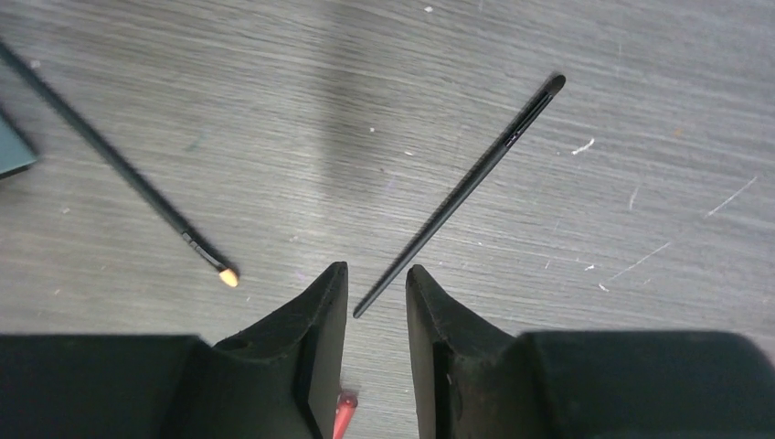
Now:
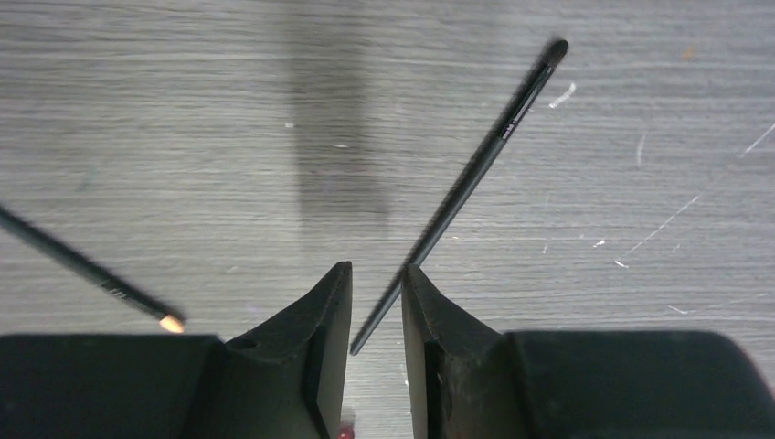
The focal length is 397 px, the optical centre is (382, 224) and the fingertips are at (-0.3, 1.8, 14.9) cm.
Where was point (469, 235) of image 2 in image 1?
[490, 243]
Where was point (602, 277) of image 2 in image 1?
[587, 296]
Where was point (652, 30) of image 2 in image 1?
[655, 111]
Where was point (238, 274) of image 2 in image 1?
[296, 244]
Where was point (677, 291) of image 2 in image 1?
[642, 317]
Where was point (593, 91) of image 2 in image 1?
[606, 147]
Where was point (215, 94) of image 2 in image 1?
[318, 94]
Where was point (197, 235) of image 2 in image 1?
[272, 204]
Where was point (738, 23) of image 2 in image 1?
[716, 118]
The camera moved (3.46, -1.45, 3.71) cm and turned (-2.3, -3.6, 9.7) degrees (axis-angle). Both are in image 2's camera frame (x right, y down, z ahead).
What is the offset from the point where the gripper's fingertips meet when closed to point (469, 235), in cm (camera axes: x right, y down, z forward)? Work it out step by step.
In image 1: (490, 243)
Lens distortion: small
Corrected for the turn = (490, 243) rotated by (2.3, 3.6, -9.7) degrees = (518, 206)
Disparity in x = 518 − 469 = 49 px
Pixels from centre = 518 − 382 = 136 px
Depth = (focal length × move right − pixels from centre × move ahead) ÷ disparity = (397 × 3.46 − 136 × 3.71) ÷ 49 = (1373.62 − 504.56) ÷ 49 = 869.06 ÷ 49 = 17.7 cm
Right of the camera = (x − centre x) × depth ÷ focal length = (469 − 382) × 17.7 ÷ 397 = 3.9 cm
Down from the camera = (y − centre y) × depth ÷ focal length = (235 − 224) × 17.7 ÷ 397 = 0.5 cm
Offset = (right, down, depth) − fingertips = (3.9, 0.5, 17.7) − (-0.3, 1.8, 14.9) = (4.2, -1.3, 2.8) cm
Between the fingers? no
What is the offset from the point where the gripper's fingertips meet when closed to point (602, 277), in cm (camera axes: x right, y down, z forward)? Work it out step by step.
In image 1: (587, 296)
Lens distortion: small
Corrected for the turn = (587, 296) rotated by (2.3, 3.6, -9.7) degrees = (627, 243)
Disparity in y = 243 − 277 = -34 px
Pixels from centre = 243 − 224 = 19 px
Depth = (focal length × move down − pixels from centre × move ahead) ÷ disparity = (397 × (-1.45) − 19 × 3.71) ÷ (-34) = (-575.65 − 70.49) ÷ (-34) = -646.14 ÷ (-34) = 19.0 cm
Right of the camera = (x − centre x) × depth ÷ focal length = (602 − 382) × 19.0 ÷ 397 = 10.5 cm
Down from the camera = (y − centre y) × depth ÷ focal length = (277 − 224) × 19.0 ÷ 397 = 2.5 cm
Offset = (right, down, depth) − fingertips = (10.5, 2.5, 19.0) − (-0.3, 1.8, 14.9) = (10.8, 0.7, 4.1) cm
Between the fingers? no
